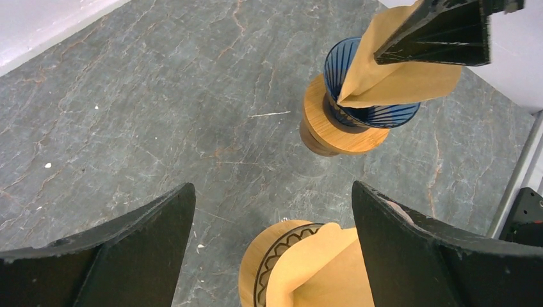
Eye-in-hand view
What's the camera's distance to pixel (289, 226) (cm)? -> Around 29.2 centimeters.
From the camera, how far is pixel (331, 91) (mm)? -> Around 255 millimeters.
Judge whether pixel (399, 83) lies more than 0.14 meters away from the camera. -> Yes.
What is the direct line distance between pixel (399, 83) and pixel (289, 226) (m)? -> Around 0.173 meters.
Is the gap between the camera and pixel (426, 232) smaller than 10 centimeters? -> Yes.
